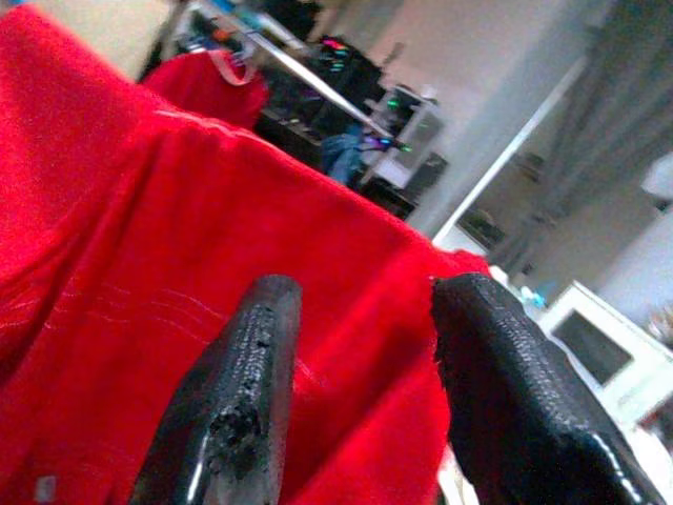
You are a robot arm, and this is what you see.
pixel (311, 187) depth estimate: 0.129 metres
depth of the red cloth at pixel (157, 230): 0.145 metres
nearer to lens (pixel (347, 363) / pixel (189, 226)): pixel (347, 363)
